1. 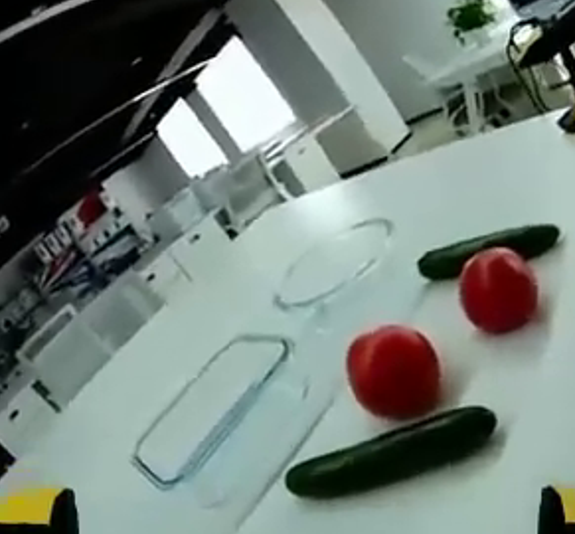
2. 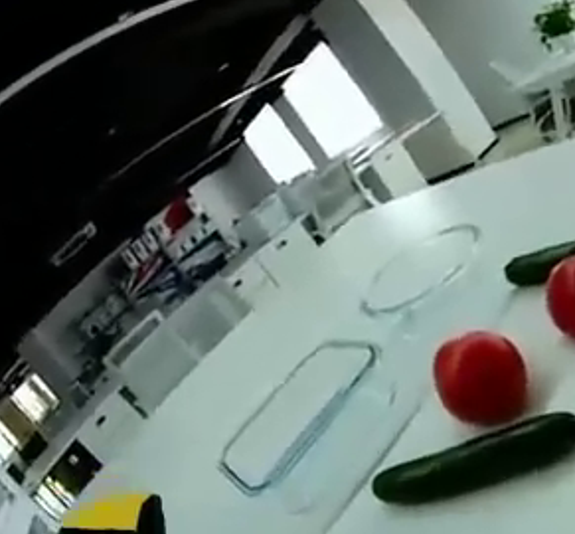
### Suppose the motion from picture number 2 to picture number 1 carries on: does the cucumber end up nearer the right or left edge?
left

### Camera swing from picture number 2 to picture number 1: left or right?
right

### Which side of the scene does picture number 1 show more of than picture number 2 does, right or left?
right

